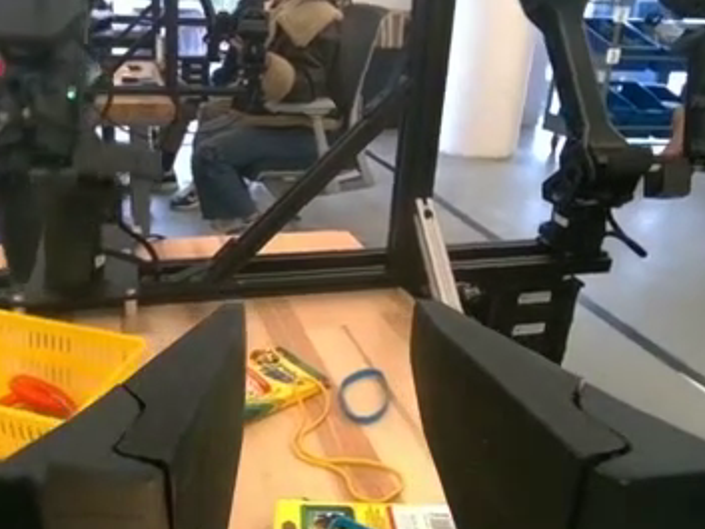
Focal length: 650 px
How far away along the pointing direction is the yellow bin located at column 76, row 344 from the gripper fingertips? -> 0.352m
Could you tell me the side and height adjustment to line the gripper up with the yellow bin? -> 0.171m left, 0.215m down
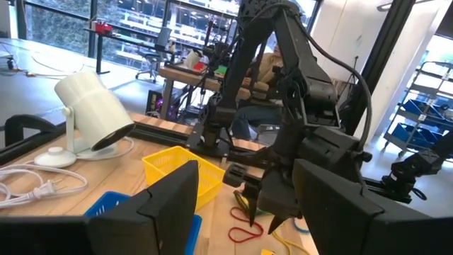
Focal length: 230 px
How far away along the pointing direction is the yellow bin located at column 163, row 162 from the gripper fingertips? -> 0.359m
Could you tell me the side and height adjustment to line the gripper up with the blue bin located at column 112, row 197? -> 0.187m left, 0.161m down
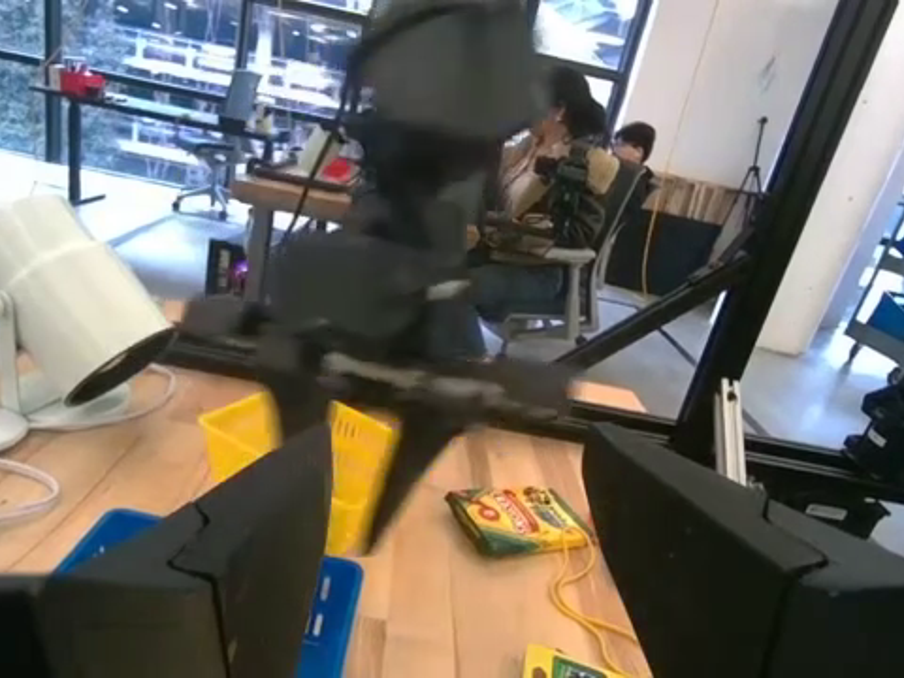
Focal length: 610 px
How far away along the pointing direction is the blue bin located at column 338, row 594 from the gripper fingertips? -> 0.184m
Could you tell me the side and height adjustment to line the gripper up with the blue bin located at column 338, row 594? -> 0.053m left, 0.199m down
